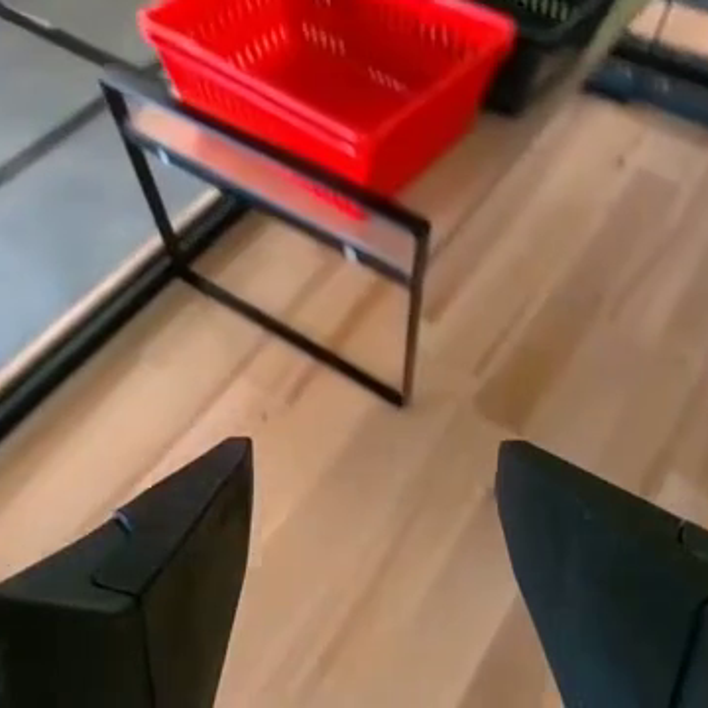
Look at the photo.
What move in the plane perpendicular to the gripper's axis makes the tool tip face the red basket near 325,69 head-on?
A: left 0.5 inches; down 3.6 inches
B: left 0.5 inches; up 3.6 inches
B
What's the along-axis gap between the gripper tips and the red basket near 325,69?
A: 8.6 inches
B: 5.6 inches
C: 13.3 inches
C
